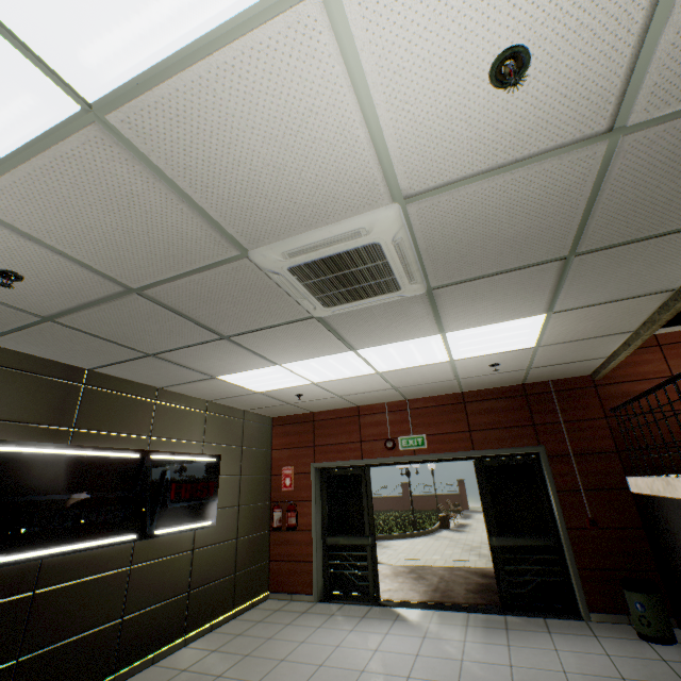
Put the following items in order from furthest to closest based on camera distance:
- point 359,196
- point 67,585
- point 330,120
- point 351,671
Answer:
point 351,671 → point 67,585 → point 359,196 → point 330,120

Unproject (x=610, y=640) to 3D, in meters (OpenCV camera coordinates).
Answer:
(3.21, 3.56, 4.05)

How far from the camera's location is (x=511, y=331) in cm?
364

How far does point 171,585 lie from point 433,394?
485 centimetres

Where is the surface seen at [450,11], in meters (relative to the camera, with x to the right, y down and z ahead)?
(0.36, -1.07, 1.10)

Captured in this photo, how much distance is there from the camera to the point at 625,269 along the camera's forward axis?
8.57 feet

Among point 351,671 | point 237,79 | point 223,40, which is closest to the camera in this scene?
point 223,40

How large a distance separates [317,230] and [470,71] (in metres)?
1.03

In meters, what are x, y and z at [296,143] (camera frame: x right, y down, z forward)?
(-0.19, -0.87, 1.50)

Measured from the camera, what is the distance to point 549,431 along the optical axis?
548cm

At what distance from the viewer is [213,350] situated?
370cm

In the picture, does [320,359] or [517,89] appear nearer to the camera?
[517,89]

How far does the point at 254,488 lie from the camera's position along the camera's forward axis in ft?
21.3

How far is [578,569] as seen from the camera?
4801 millimetres

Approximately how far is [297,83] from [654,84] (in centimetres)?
141

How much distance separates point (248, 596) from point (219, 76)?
23.2 ft

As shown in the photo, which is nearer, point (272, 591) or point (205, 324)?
point (205, 324)

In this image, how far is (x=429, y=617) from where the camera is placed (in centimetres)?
499

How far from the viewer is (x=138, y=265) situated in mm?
2246

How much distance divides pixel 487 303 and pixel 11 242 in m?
3.39

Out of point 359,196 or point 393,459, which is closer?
point 359,196

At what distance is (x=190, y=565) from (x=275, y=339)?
3775mm

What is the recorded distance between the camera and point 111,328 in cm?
307
